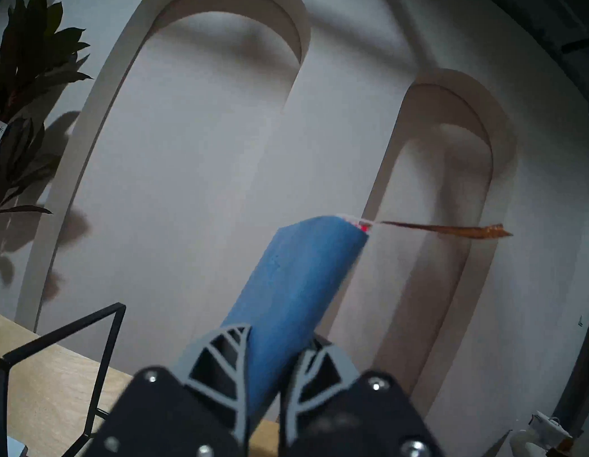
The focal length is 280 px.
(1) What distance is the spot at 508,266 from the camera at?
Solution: 4.6 feet.
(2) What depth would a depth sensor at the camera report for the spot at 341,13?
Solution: 4.0 feet.
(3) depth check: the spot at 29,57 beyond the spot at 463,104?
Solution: No.
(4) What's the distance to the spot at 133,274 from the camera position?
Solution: 3.9 feet.
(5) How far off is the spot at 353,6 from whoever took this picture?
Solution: 4.1 feet.
